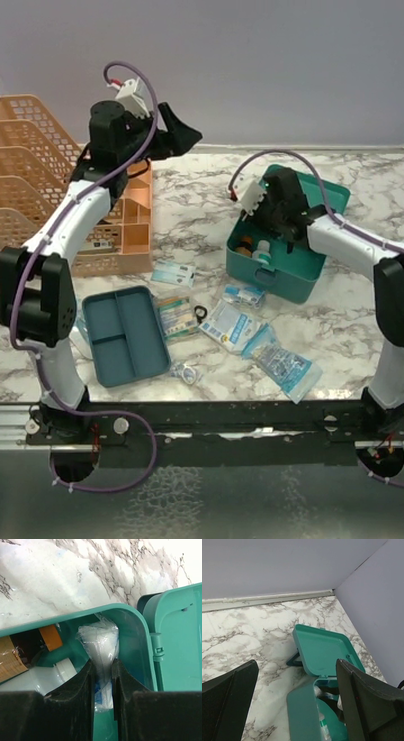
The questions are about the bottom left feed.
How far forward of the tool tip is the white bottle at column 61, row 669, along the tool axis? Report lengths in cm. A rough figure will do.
1 cm or so.
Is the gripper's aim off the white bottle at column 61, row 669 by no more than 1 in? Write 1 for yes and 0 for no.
0
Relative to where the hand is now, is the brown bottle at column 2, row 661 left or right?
Left, as far as I can tell.
